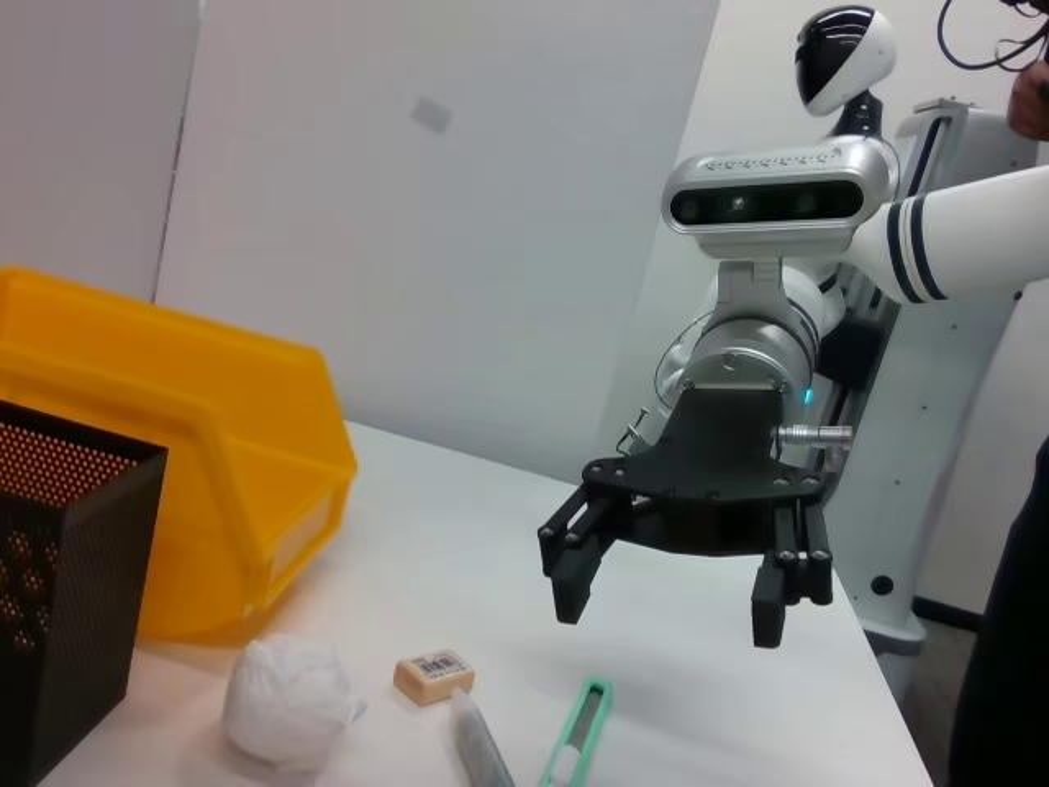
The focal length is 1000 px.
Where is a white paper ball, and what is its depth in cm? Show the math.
Pixel: (292, 704)
Endpoints: (234, 674), (345, 729)
Size in the image = sqrt((345 - 234)^2 + (729 - 674)^2) = 124 px
Physical size ≈ 4.8 cm
Distance from the camera = focal length * physical size / size in the image = 1000 * 4.8 / 124 = 38.7 cm
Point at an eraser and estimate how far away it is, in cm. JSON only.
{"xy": [435, 676], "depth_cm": 46.4}
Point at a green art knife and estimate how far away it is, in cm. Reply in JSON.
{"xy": [574, 735], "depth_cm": 45.6}
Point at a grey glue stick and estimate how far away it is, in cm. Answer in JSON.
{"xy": [479, 746], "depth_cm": 42.0}
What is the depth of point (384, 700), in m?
0.458
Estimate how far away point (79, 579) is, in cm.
34.1
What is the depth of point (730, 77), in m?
2.505
